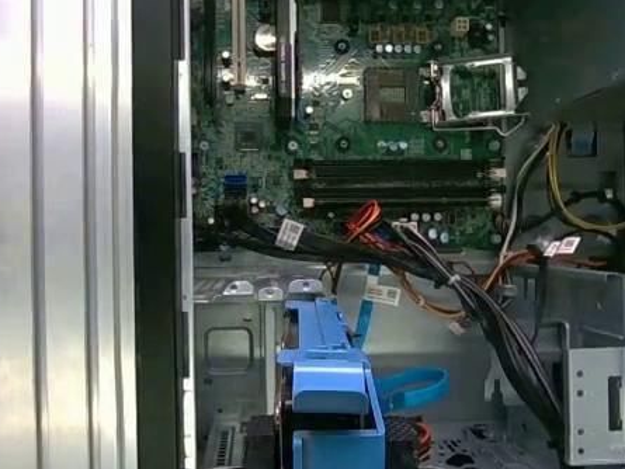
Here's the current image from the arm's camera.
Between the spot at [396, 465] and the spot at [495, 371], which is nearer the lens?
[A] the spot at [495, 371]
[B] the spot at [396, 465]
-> [B]
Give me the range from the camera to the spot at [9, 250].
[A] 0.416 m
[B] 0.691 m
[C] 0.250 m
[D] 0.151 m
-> [A]
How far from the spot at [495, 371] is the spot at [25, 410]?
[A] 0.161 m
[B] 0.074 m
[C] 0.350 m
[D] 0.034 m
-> [C]
